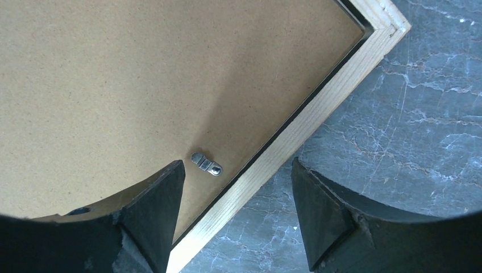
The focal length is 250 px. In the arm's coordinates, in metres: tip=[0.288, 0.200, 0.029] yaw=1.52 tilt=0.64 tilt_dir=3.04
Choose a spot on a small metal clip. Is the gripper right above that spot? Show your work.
Small metal clip: pixel (206, 165)
Going straight down, the gripper lands at: (236, 157)
Error right in the image ≈ -0.020 m
Error up in the image ≈ -0.004 m
Image right, in the arm's axes = (cos(yaw), sin(yaw)) = (cos(1.52), sin(1.52)) = (0.051, 0.999)
Image up, in the arm's axes = (-sin(yaw), cos(yaw)) = (-0.999, 0.051)
Move = error right * image right + error up * image up = -0.020 * (0.051, 0.999) + (-0.004) * (-0.999, 0.051) = (0.003, -0.020) m
New position = tip + move = (0.288, 0.200) + (0.003, -0.020) = (0.291, 0.180) m
Distance to move = sqrt(0.003^2 + (-0.020)^2) = 0.02022 m
Lined up (within 0.02 m)? 0.02022 >= 0.02, so no
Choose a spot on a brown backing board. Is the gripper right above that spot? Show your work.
Brown backing board: pixel (148, 82)
Going straight down, the gripper lands at: (236, 157)
Error right in the image ≈ -0.054 m
Error up in the image ≈ 0.048 m
Image right, in the arm's axes = (cos(yaw), sin(yaw)) = (cos(1.52), sin(1.52)) = (0.051, 0.999)
Image up, in the arm's axes = (-sin(yaw), cos(yaw)) = (-0.999, 0.051)
Move = error right * image right + error up * image up = -0.054 * (0.051, 0.999) + 0.048 * (-0.999, 0.051) = (-0.051, -0.051) m
New position = tip + move = (0.288, 0.200) + (-0.051, -0.051) = (0.237, 0.149) m
Distance to move = sqrt((-0.051)^2 + (-0.051)^2) = 0.072 m
Lined up (within 0.02 m)? 0.072 >= 0.02, so no
